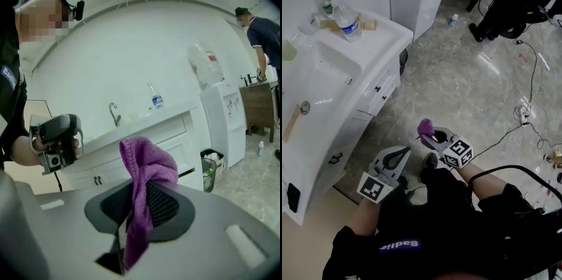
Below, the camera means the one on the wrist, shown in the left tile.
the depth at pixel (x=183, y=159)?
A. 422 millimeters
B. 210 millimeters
A
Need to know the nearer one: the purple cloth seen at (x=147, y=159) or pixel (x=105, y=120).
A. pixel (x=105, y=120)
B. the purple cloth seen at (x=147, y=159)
B
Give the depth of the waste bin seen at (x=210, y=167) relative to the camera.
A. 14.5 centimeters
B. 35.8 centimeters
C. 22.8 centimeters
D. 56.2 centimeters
D
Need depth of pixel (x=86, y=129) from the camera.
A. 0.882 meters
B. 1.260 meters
A
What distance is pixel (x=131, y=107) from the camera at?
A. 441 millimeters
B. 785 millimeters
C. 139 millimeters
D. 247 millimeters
B
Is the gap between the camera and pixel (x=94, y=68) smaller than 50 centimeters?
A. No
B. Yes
A
